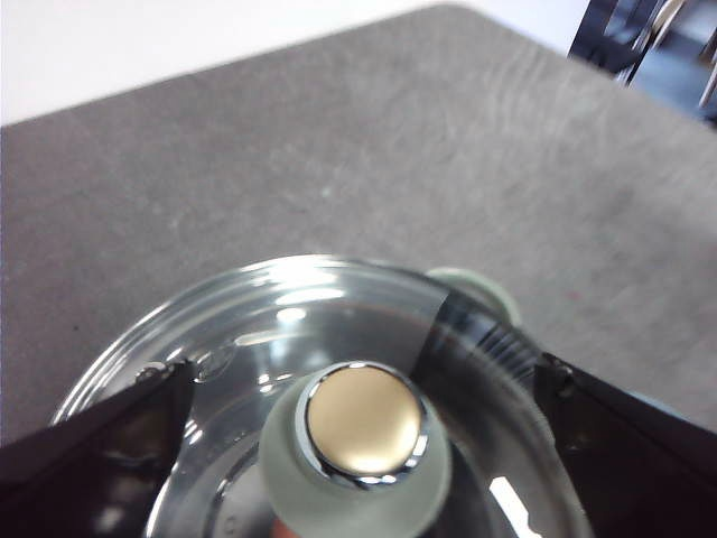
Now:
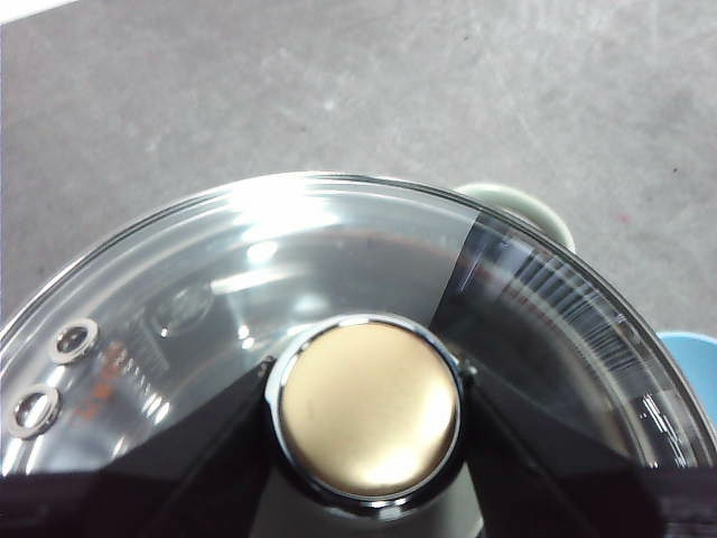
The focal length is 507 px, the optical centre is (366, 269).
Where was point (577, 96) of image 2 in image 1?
[535, 191]
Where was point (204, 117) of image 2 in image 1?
[220, 199]
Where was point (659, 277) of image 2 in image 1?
[602, 346]
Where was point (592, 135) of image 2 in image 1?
[547, 224]
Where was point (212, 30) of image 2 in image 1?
[228, 126]
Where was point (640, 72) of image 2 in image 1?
[589, 171]
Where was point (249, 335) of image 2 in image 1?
[267, 382]
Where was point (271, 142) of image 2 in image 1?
[276, 222]
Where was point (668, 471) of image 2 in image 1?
on the gripper
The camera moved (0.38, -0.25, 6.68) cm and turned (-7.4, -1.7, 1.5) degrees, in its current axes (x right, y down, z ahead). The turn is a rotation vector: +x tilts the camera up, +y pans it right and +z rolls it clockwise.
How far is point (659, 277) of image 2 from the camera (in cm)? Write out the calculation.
Same point in image 1: (602, 346)
Lens distortion: small
Without the rotation = (602, 346) rotated by (7.4, 1.7, -1.5) degrees = (619, 274)
Shift in x = 619 - 659 = -40 px
Pixels from centre = 619 - 366 = 253 px
Depth = (focal length × move right - pixels from centre × move ahead) / shift = (507 × 0.38 - 253 × 6.68) / (-40) = (192.66 - 1690.04) / (-40) = -1497.38 / (-40) = 37.4 cm
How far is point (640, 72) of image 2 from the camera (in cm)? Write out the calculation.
Same point in image 1: (589, 171)
Lens distortion: small
Without the rotation = (589, 171) rotated by (7.4, 1.7, -1.5) degrees = (612, 93)
Shift in x = 612 - 640 = -28 px
Pixels from centre = 612 - 366 = 246 px
Depth = (focal length × move right - pixels from centre × move ahead) / shift = (507 × 0.38 - 246 × 6.68) / (-28) = (192.66 - 1643.28) / (-28) = -1450.62 / (-28) = 51.8 cm
